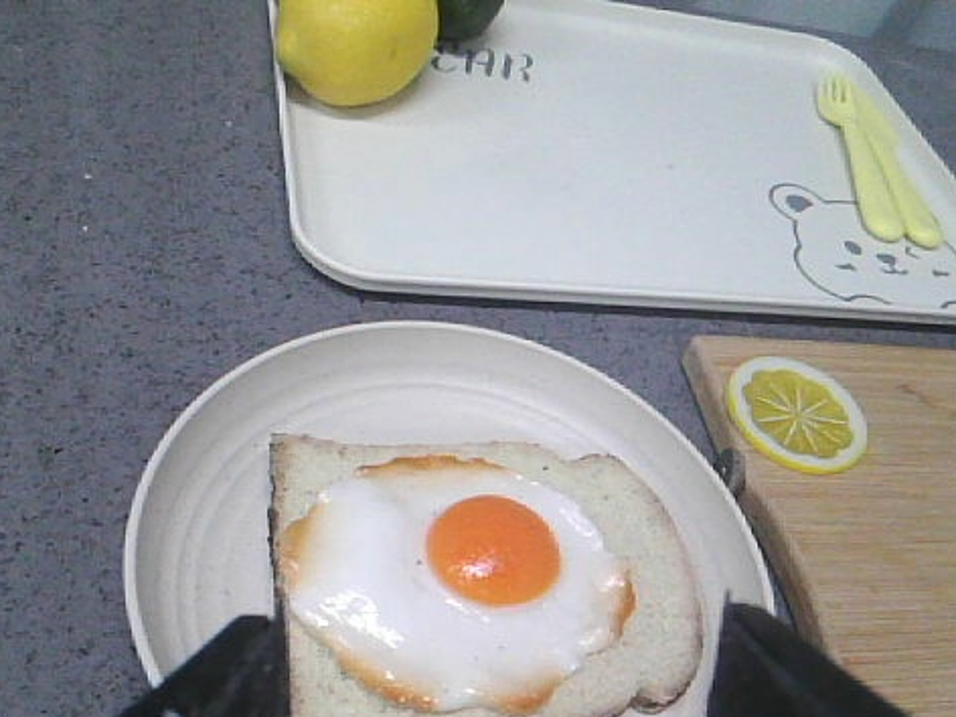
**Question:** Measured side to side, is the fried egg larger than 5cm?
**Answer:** yep

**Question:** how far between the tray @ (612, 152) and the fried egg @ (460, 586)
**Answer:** 30.5cm

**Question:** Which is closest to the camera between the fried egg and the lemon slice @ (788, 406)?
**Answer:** the fried egg

